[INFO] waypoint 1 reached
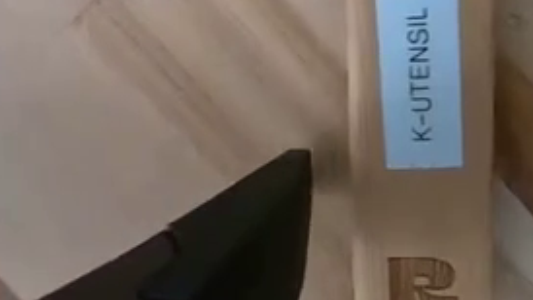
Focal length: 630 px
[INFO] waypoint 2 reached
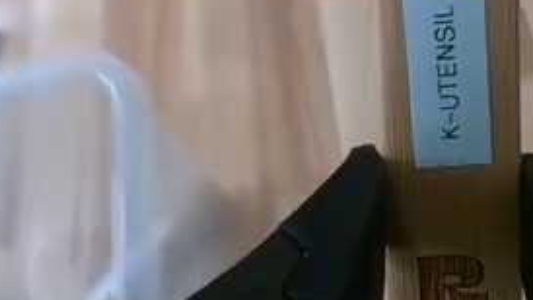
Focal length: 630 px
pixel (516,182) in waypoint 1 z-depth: 0.095m
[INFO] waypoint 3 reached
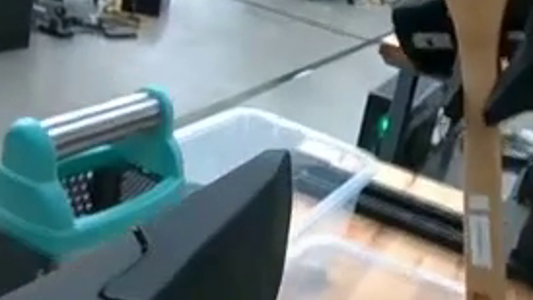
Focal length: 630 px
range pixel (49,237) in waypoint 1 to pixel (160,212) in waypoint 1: 0.021m
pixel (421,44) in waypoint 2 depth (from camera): 0.094m
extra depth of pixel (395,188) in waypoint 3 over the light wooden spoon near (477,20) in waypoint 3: 0.641m
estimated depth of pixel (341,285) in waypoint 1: 0.110m
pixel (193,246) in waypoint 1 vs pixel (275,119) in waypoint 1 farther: pixel (275,119) in waypoint 1
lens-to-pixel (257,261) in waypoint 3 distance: 0.092m
